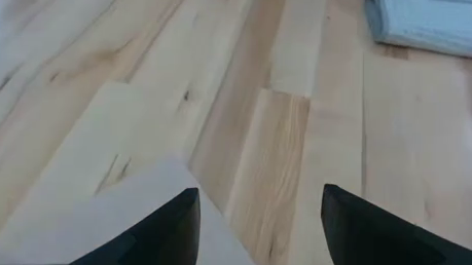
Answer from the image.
How far do I need to slide sideways to line up with the cloth at pixel 457,23? Answer: Just about 21.9 cm to the right.
How far does the hand have to reach forward to get level with the cloth at pixel 457,23? Answer: It's 25.7 cm.
vertical offset of the cloth at pixel 457,23 from the tool axis in the tool frame? Answer: Target offset 5.6 cm up.
